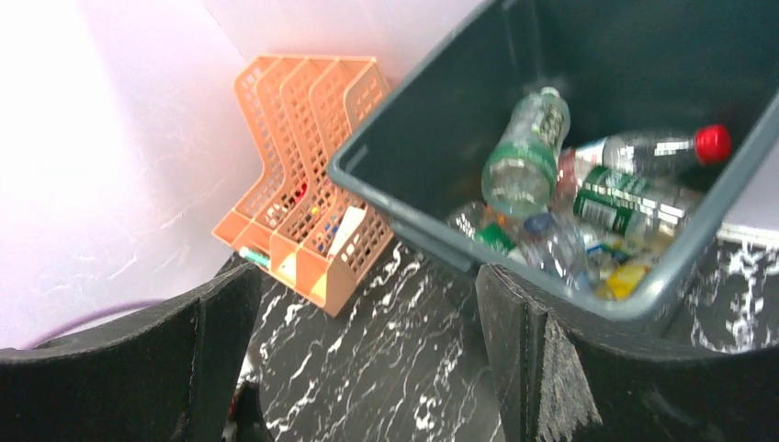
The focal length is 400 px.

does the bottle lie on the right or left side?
right
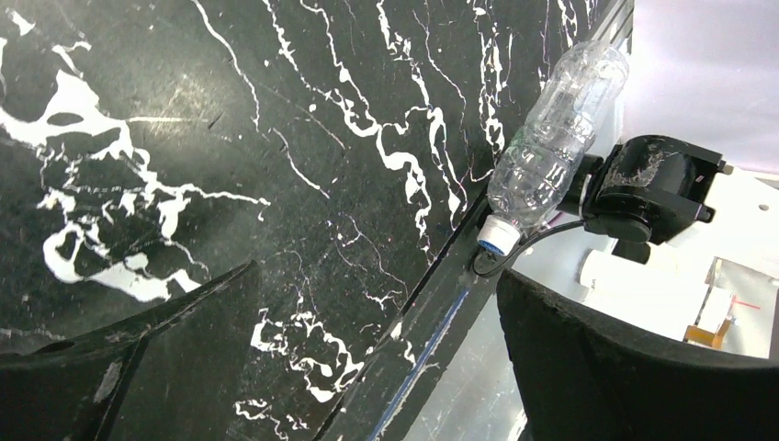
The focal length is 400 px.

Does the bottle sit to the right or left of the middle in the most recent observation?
right
